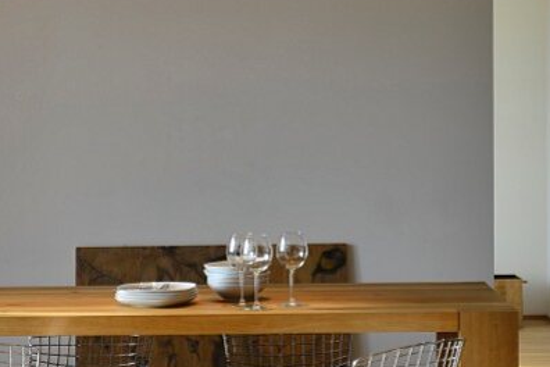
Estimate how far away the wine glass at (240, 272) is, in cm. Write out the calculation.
Opposite edges: (241, 234), (237, 303)
True size ≈ 21.4 cm
Apparent size = √((241 − 237)² + (303 − 234)²) = 69 px
Focal length ≈ 1290 px
Depth = focal length × true size ÷ apparent size = 1290 × 21.4 ÷ 69 = 400.1 cm
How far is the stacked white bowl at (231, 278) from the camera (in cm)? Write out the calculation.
Opposite edges: (203, 269), (268, 281)
True size ≈ 20.9 cm
Apparent size = √((268 − 203)² + (281 − 269)²) = 66 px
Depth = focal length × true size ÷ apparent size = 1290 × 20.9 ÷ 66 = 408.5 cm
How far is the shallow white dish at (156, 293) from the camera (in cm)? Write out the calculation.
Opposite edges: (114, 295), (197, 295)
True size ≈ 25.2 cm
Apparent size = 197 − 114 = 83 px
Depth = focal length × true size ÷ apparent size = 1290 × 25.2 ÷ 83 = 391.7 cm
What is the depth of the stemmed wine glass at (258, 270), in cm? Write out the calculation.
Opposite edges: (257, 235), (257, 310)
True size ≈ 23.0 cm
Apparent size = 310 − 235 = 75 px
Depth = focal length × true size ÷ apparent size = 1290 × 23.0 ÷ 75 = 395.6 cm
